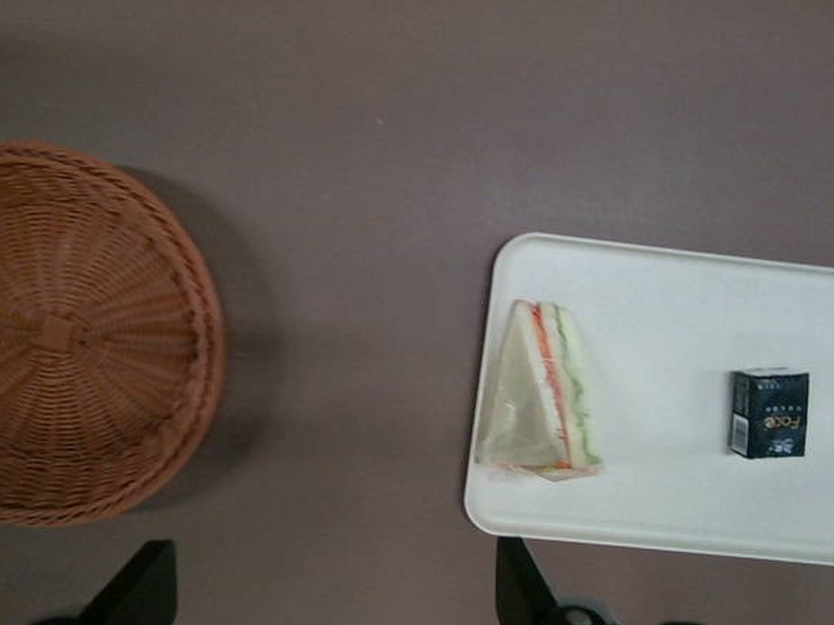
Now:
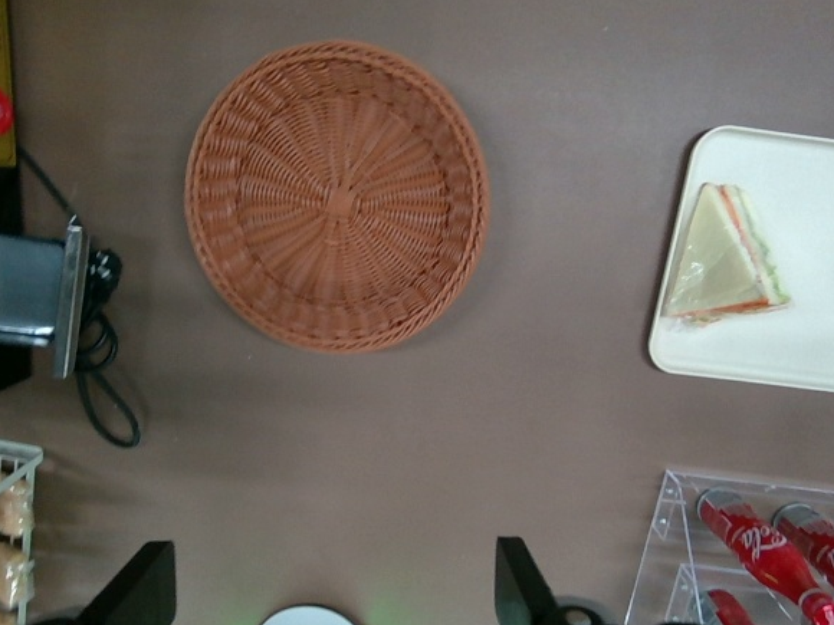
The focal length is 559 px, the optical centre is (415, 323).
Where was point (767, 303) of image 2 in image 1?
[570, 467]
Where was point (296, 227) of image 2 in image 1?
[6, 363]
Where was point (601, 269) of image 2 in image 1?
[399, 406]
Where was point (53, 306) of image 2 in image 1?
out of view
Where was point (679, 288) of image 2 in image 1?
[493, 429]
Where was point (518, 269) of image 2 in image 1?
[295, 408]
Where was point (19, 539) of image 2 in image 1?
out of view
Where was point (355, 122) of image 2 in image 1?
[72, 236]
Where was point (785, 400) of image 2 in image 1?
[648, 563]
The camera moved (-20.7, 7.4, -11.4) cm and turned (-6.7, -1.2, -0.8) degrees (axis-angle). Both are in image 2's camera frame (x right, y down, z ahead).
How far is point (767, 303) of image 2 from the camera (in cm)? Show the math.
Match in image 1: (570, 467)
Lens distortion: small
Corrected for the turn = (570, 467) rotated by (6.7, 1.2, 0.8) degrees = (577, 402)
Shift in x = 577 − 767 = -190 px
Pixels from centre = 577 − 415 = 162 px
Depth = (focal length × move right − pixels from centre × move ahead) ÷ shift = (559 × (-20.7) − 162 × (-11.4)) ÷ (-190) = (-11571.3 − (-1846.8)) ÷ (-190) = -9724.5 ÷ (-190) = 51.2 cm
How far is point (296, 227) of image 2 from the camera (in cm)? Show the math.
Match in image 1: (6, 363)
Lens distortion: small
Corrected for the turn = (6, 363) rotated by (6.7, 1.2, 0.8) degrees = (24, 292)
Shift in x = 24 − 296 = -272 px
Pixels from centre = 24 − 415 = -391 px
Depth = (focal length × move right − pixels from centre × move ahead) ÷ shift = (559 × (-20.7) − (-391) × (-11.4)) ÷ (-272) = (-11571.3 − 4457.4) ÷ (-272) = -16028.7 ÷ (-272) = 58.9 cm
